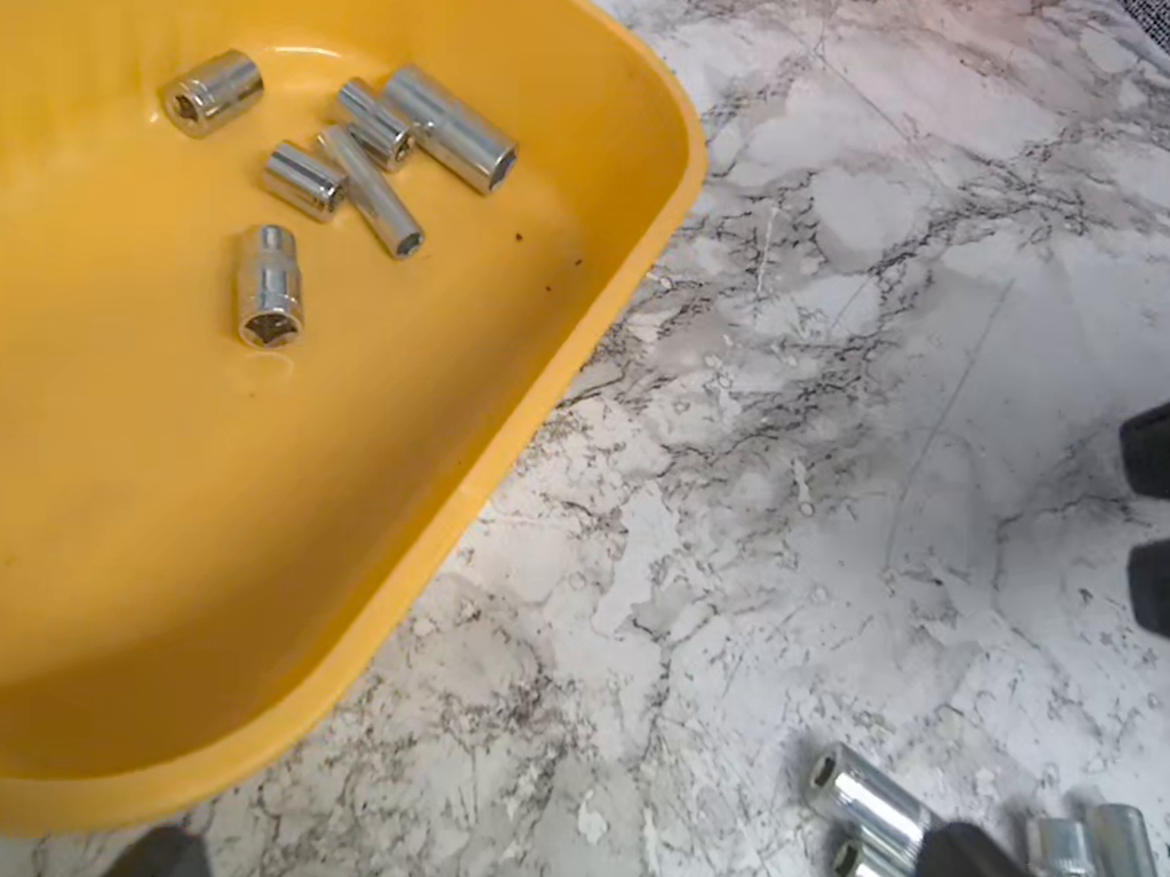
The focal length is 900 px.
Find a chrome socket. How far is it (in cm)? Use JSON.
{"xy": [460, 138], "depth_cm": 27.8}
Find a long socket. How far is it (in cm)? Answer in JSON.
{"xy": [1119, 838], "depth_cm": 22.9}
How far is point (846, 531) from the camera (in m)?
0.267
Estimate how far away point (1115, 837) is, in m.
0.230
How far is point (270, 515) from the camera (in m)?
0.206
